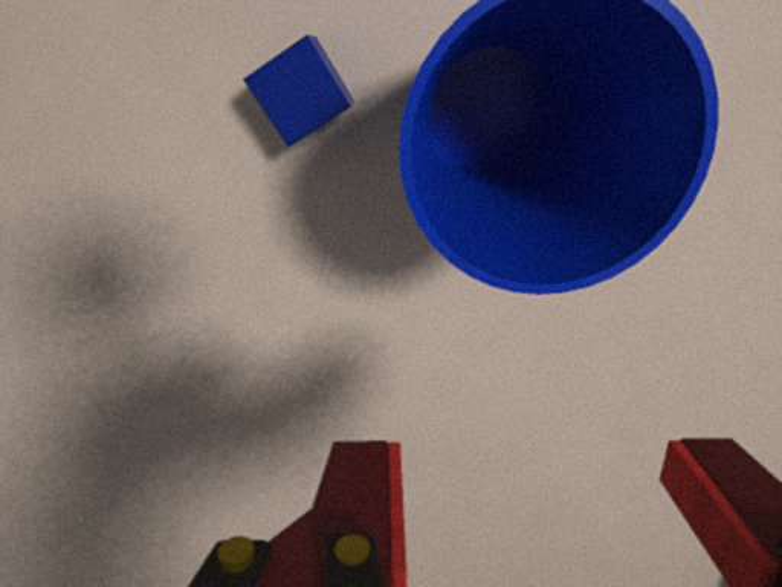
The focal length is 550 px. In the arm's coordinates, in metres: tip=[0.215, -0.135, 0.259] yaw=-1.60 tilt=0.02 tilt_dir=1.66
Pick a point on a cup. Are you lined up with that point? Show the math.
Cup: pixel (558, 138)
Spot straight below the gripper: (446, 214)
Gap right in the image ≈ 0.042 m
Gap up in the image ≈ 0.037 m
Image right, in the arm's axes = (cos(yaw), sin(yaw)) = (cos(-1.60), sin(-1.60)) = (-0.029, -1.000)
Image up, in the arm's axes = (-sin(yaw), cos(yaw)) = (1.000, -0.029)
Move = gap right * image right + gap up * image up = 0.042 * (-0.029, -1.000) + 0.037 * (1.000, -0.029) = (0.036, -0.043) m
Target = tip + move = (0.215, -0.135) + (0.036, -0.043) = (0.251, -0.178) m
Distance to move = sqrt(0.036^2 + (-0.043)^2) = 0.056 m
Lined up (within 0.02 m)? 0.056 >= 0.02, so no
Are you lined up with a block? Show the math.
Block: pixel (300, 89)
Spot straight below the gripper: (446, 214)
Gap right in the image ≈ -0.059 m
Gap up in the image ≈ 0.055 m
Image right, in the arm's axes = (cos(yaw), sin(yaw)) = (cos(-1.60), sin(-1.60)) = (-0.029, -1.000)
Image up, in the arm's axes = (-sin(yaw), cos(yaw)) = (1.000, -0.029)
Move = gap right * image right + gap up * image up = -0.059 * (-0.029, -1.000) + 0.055 * (1.000, -0.029) = (0.057, 0.057) m
Target = tip + move = (0.215, -0.135) + (0.057, 0.057) = (0.272, -0.078) m
Distance to move = sqrt(0.057^2 + 0.057^2) = 0.081 m
Lined up (within 0.02 m)? 0.081 >= 0.02, so no
